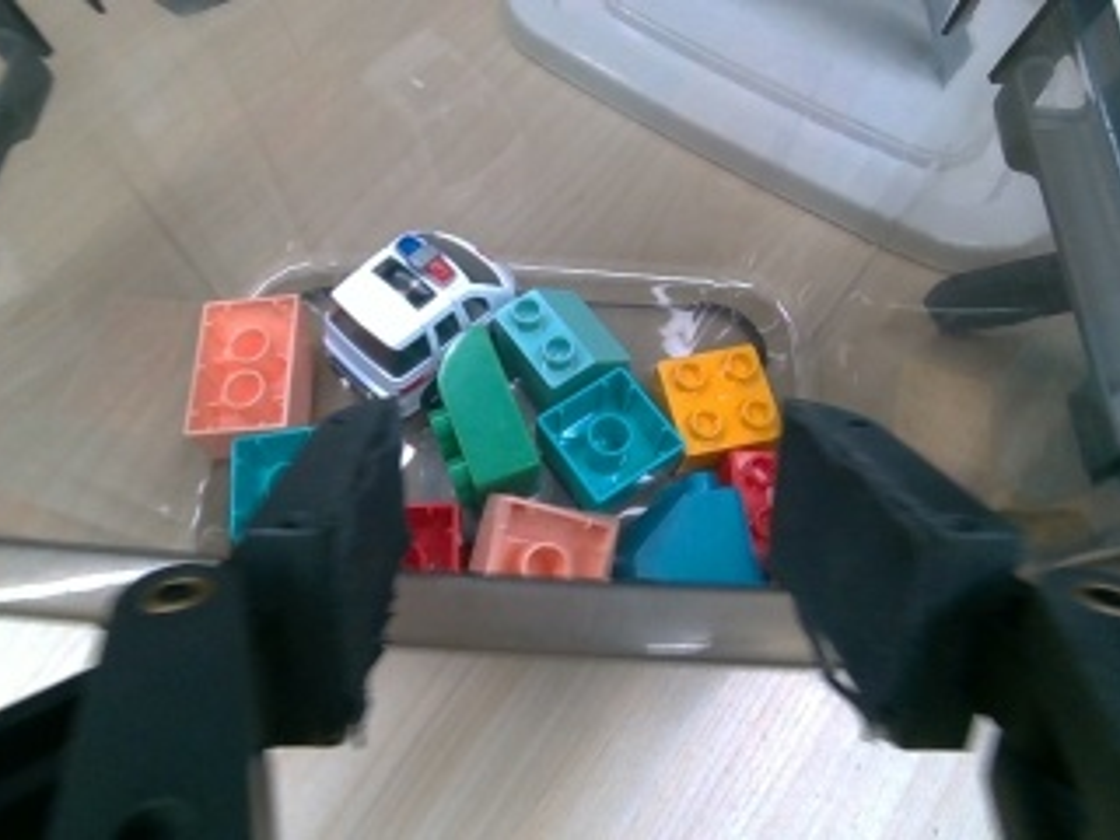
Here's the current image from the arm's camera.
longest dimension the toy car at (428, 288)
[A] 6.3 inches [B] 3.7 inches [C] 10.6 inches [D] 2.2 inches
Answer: [D]
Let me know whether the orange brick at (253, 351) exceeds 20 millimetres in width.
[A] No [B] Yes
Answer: [B]
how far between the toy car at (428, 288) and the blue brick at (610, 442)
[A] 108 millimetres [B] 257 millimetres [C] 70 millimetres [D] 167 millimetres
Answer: [C]
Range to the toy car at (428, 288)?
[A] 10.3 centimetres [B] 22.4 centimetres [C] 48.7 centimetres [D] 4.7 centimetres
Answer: [B]
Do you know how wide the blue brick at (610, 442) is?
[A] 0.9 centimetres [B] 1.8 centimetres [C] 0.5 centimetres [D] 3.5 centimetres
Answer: [D]
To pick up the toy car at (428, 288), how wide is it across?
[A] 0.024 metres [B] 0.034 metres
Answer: [B]
